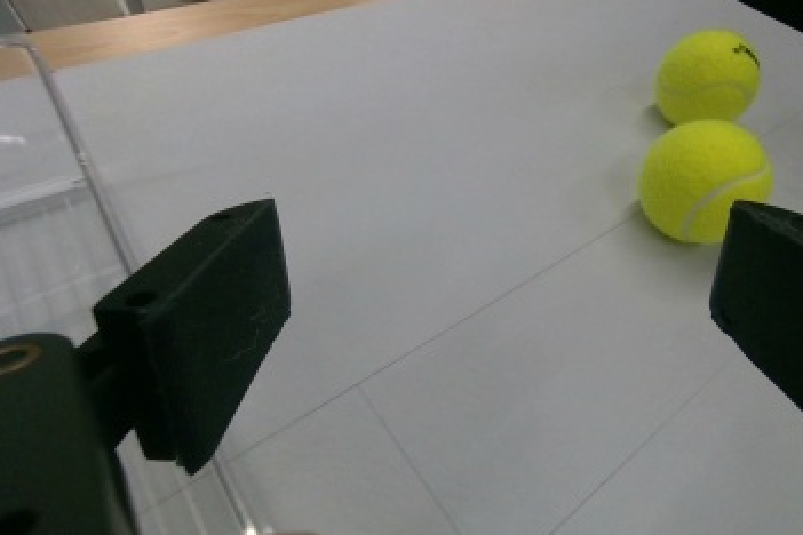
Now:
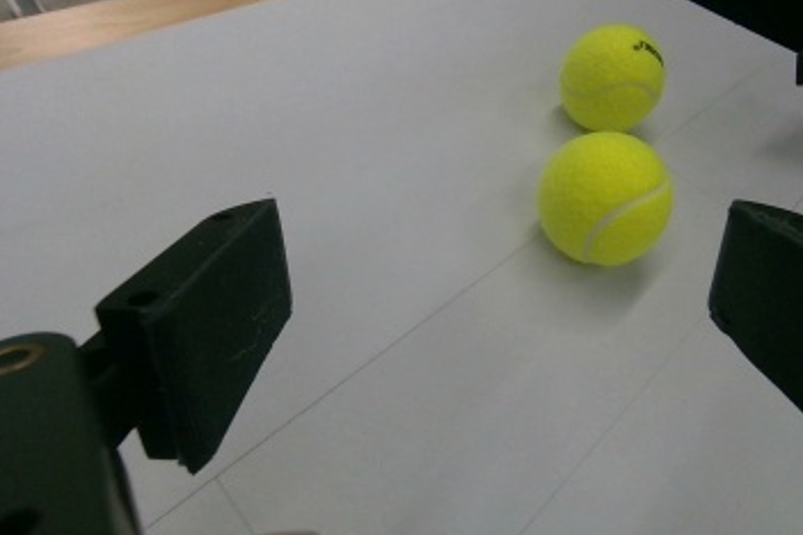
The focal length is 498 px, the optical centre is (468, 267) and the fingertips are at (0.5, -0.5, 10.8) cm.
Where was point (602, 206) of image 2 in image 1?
[708, 183]
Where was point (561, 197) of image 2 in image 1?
[667, 175]
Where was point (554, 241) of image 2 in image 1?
[653, 219]
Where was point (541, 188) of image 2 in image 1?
[645, 169]
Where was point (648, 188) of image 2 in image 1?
[752, 170]
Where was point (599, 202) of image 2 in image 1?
[705, 179]
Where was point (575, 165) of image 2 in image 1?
[683, 146]
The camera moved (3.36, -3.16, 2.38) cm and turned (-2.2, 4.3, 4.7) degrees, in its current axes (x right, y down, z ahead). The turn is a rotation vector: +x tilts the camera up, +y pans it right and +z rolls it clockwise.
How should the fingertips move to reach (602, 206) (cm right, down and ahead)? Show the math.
Match in image 1: (708, 183)
Lens distortion: small
Without the rotation = (708, 183) rotated by (2.2, -4.3, -4.7) degrees = (657, 149)
Shift in y = 149 - 206 = -57 px
Pixels from centre = 149 - 267 = -118 px
Depth = (focal length * move down - pixels from centre * move ahead) / shift = (498 * (-3.16) - (-118) * 2.38) / (-57) = (-1573.68 - (-280.84)) / (-57) = -1292.84 / (-57) = 22.7 cm
Right of the camera = (x - centre x) * depth / focal length = (602 - 468) * 22.7 / 498 = 6.1 cm
Down from the camera = (y - centre y) * depth / focal length = (206 - 267) * 22.7 / 498 = -2.8 cm
From the fingertips = (right, down, depth) - fingertips = (6.1, -2.8, 22.7) - (0.5, -0.5, 10.8) = (5.6, -2.3, 11.9) cm
Between the fingers? no
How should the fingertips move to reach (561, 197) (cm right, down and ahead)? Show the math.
Match in image 1: (667, 175)
Lens distortion: small
Without the rotation = (667, 175) rotated by (2.2, -4.3, -4.7) degrees = (618, 143)
Shift in x = 618 - 561 = 57 px
Pixels from centre = 618 - 468 = 150 px
Depth = (focal length * move right - pixels from centre * move ahead) / shift = (498 * 3.36 - 150 * 2.38) / 57 = (1673.28 - 357) / 57 = 1316.28 / 57 = 23.1 cm
Right of the camera = (x - centre x) * depth / focal length = (561 - 468) * 23.1 / 498 = 4.3 cm
Down from the camera = (y - centre y) * depth / focal length = (197 - 267) * 23.1 / 498 = -3.2 cm
From the fingertips = (right, down, depth) - fingertips = (4.3, -3.2, 23.1) - (0.5, -0.5, 10.8) = (3.8, -2.7, 12.3) cm
Between the fingers? no
